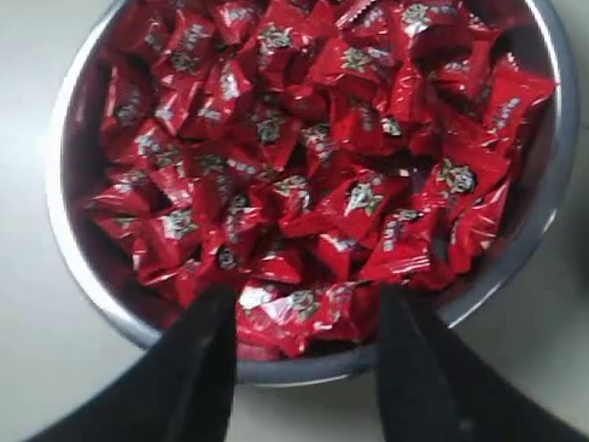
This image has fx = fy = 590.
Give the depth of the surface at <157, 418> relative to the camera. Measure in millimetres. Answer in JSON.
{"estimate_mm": 74}
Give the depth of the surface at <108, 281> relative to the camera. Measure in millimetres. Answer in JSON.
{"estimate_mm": 257}
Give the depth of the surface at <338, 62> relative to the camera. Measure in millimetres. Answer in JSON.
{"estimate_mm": 260}
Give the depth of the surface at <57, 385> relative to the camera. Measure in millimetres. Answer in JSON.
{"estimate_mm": 283}
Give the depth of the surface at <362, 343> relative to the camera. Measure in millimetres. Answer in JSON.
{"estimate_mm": 223}
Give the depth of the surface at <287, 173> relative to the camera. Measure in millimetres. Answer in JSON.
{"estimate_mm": 272}
